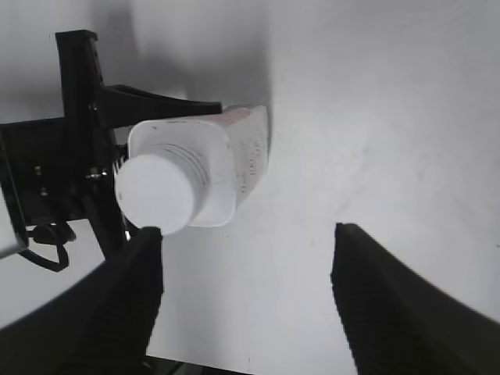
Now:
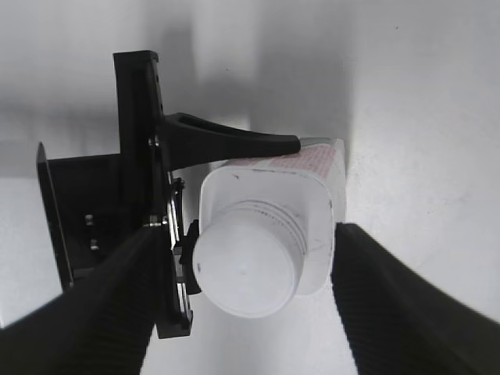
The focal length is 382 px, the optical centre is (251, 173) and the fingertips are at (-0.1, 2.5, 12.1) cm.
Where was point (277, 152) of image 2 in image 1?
[199, 113]
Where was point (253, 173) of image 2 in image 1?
[167, 124]
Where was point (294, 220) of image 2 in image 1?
[197, 158]
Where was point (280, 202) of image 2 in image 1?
[186, 145]
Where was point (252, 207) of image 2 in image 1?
[162, 147]
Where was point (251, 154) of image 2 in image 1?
[177, 114]
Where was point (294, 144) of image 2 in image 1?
[215, 107]
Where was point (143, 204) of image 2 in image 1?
[85, 159]
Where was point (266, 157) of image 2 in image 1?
[187, 116]
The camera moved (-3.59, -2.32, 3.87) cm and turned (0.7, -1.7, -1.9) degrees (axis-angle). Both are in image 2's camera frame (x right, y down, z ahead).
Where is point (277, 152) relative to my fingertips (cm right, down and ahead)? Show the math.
Same point in image 1: (199, 113)
Lens distortion: small
Without the rotation = (199, 113) rotated by (-0.7, 1.7, 1.9) degrees = (213, 116)
Parallax in x = 213 - 277 = -64 px
Pixels from centre = 213 - 251 = -38 px
Depth = (focal length * move right - pixels from centre * move ahead) / parallax = (382 * (-3.59) - (-38) * 3.87) / (-64) = (-1371.38 - (-147.06)) / (-64) = -1224.32 / (-64) = 19.1 cm
Right of the camera = (x - centre x) * depth / focal length = (277 - 251) * 19.1 / 382 = 1.3 cm
Down from the camera = (y - centre y) * depth / focal length = (152 - 173) * 19.1 / 382 = -1.1 cm
Offset = (right, down, depth) - fingertips = (1.3, -1.1, 19.1) - (-0.1, 2.5, 12.1) = (1.4, -3.6, 7.0) cm
Is that point where the fingertips would close? no
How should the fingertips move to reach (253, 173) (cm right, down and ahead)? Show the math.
Same point in image 1: (167, 124)
Lens distortion: small
Without the rotation = (167, 124) rotated by (-0.7, 1.7, 1.9) degrees = (181, 126)
Parallax in x = 181 - 253 = -72 px
Pixels from centre = 181 - 251 = -70 px
Depth = (focal length * move right - pixels from centre * move ahead) / parallax = (382 * (-3.59) - (-70) * 3.87) / (-72) = (-1371.38 - (-270.9)) / (-72) = -1100.48 / (-72) = 15.3 cm
Right of the camera = (x - centre x) * depth / focal length = (253 - 251) * 15.3 / 382 = 0.1 cm
Down from the camera = (y - centre y) * depth / focal length = (173 - 173) * 15.3 / 382 = 0.0 cm
Offset = (right, down, depth) - fingertips = (0.1, 0.0, 15.3) - (-0.1, 2.5, 12.1) = (0.2, -2.5, 3.2) cm
Is that point where the fingertips would close? no
